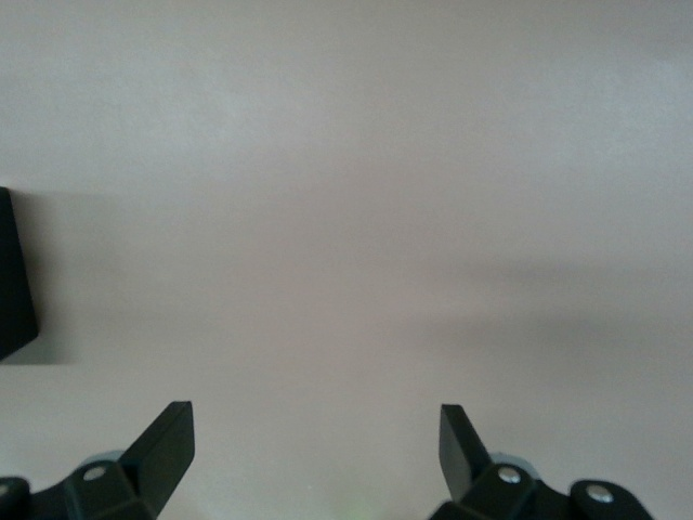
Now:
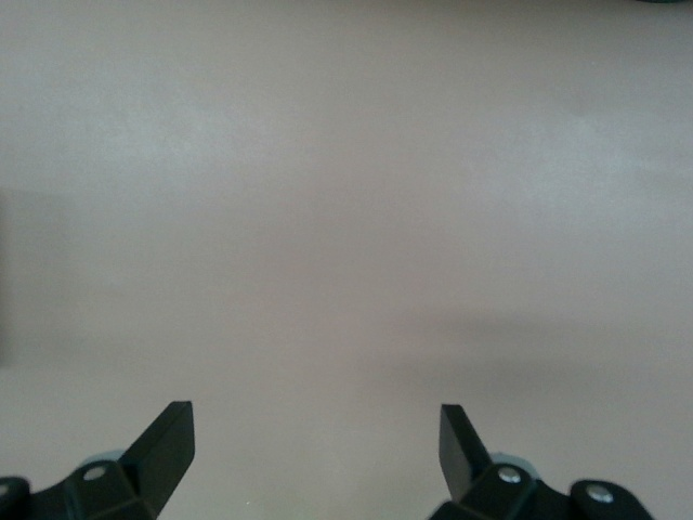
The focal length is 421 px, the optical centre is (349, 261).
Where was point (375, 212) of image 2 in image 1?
[425, 190]
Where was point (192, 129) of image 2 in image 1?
[226, 115]
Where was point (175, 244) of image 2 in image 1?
[219, 237]
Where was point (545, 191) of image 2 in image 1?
[620, 152]
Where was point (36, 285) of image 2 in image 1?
[91, 285]
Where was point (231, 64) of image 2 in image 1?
[261, 40]
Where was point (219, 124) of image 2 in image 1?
[253, 107]
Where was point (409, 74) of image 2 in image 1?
[458, 30]
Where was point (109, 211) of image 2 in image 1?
[152, 208]
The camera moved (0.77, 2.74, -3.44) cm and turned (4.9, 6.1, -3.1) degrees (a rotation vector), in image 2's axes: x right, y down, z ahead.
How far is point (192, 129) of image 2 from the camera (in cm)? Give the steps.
In image 1: (226, 115)
Lens distortion: small
With the camera's turn undone = (226, 115) rotated by (-4.9, -6.1, 3.1) degrees = (187, 142)
Parallax in y = 142 − 129 = 13 px
Pixels from centre = 142 − 261 = -119 px
Depth = (focal length × move down − pixels from centre × move ahead) ÷ parallax = (421 × 2.74 − (-119) × (-3.44)) ÷ 13 = (1153.54 − 409.36) ÷ 13 = 744.18 ÷ 13 = 57.2 cm
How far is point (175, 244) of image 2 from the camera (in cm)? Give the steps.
In image 1: (219, 237)
Lens distortion: small
With the camera's turn undone = (219, 237) rotated by (-4.9, -6.1, 3.1) degrees = (169, 264)
Parallax in y = 264 − 244 = 20 px
Pixels from centre = 264 − 261 = 3 px
Depth = (focal length × move down − pixels from centre × move ahead) ÷ parallax = (421 × 2.74 − 3 × (-3.44)) ÷ 20 = (1153.54 − (-10.32)) ÷ 20 = 1163.86 ÷ 20 = 58.2 cm
